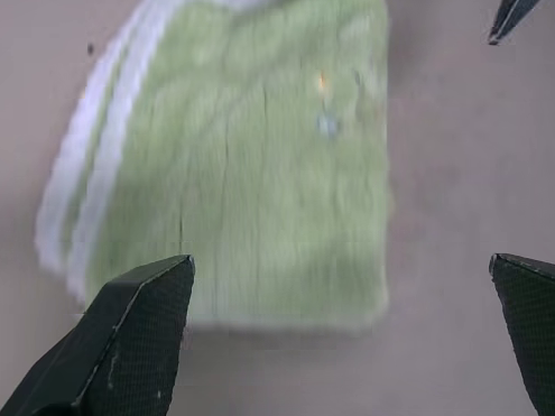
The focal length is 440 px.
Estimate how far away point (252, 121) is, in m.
0.20
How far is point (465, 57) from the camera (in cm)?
23.5
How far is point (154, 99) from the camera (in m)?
0.21
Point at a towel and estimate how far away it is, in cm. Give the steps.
Pixel: (224, 142)
Edge pixels: (62, 142), (384, 145)
Size in the image = sqrt((384 - 62)**2 + (145 - 142)**2) = 322 px
Actual size ~ 14.7 cm
Depth = focal length * actual size / size in the image = 440 * 14.7 / 322 = 20.1 cm
